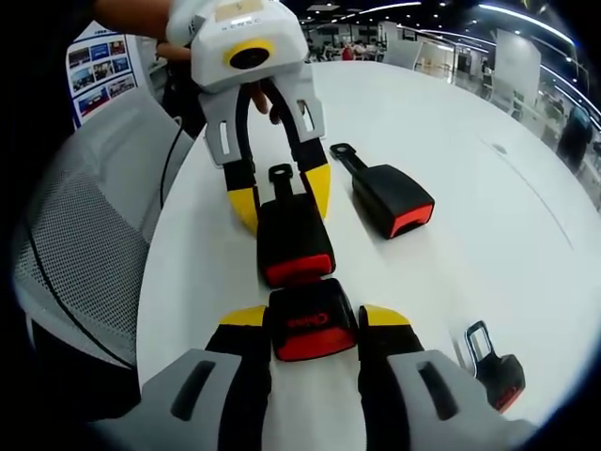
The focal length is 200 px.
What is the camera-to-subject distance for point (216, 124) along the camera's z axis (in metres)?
0.132

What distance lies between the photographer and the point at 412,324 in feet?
0.367

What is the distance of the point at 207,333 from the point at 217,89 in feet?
0.610

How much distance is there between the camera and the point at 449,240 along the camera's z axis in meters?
0.149

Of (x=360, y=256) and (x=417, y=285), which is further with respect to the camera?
(x=360, y=256)

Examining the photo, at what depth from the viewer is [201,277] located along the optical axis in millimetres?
160

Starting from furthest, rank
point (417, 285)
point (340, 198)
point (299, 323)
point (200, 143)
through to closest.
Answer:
1. point (200, 143)
2. point (340, 198)
3. point (417, 285)
4. point (299, 323)

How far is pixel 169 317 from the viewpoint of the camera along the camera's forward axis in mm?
134

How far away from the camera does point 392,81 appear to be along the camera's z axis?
0.621 meters

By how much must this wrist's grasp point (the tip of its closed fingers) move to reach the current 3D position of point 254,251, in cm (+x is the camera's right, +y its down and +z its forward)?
(-5.2, -3.4, 4.7)

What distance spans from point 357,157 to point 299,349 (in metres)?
0.216

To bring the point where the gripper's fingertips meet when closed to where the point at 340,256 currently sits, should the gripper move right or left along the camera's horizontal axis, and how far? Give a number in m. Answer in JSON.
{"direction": "right", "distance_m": 0.023}

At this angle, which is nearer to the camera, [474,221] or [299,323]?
[299,323]

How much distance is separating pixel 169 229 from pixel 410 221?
0.269 m

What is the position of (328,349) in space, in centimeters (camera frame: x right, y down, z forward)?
(1.2, 7.3, 9.5)

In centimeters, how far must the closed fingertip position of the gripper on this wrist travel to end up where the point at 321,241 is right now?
4.9

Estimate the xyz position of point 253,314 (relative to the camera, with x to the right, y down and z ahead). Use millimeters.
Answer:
(-29, 49, 94)

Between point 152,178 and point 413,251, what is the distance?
43.4 centimetres

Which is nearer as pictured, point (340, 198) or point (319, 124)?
point (319, 124)

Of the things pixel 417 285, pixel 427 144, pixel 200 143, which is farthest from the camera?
pixel 200 143

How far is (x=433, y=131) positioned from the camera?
0.289 metres

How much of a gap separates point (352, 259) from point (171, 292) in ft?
0.569

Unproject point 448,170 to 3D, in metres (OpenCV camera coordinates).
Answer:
(0.189, -0.067, 0.211)

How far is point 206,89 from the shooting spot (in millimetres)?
104

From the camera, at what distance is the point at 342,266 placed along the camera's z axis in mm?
152

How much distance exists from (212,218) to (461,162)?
13.79 inches

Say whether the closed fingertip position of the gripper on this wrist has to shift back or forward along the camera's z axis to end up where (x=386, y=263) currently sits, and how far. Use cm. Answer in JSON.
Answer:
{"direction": "forward", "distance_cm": 2.2}
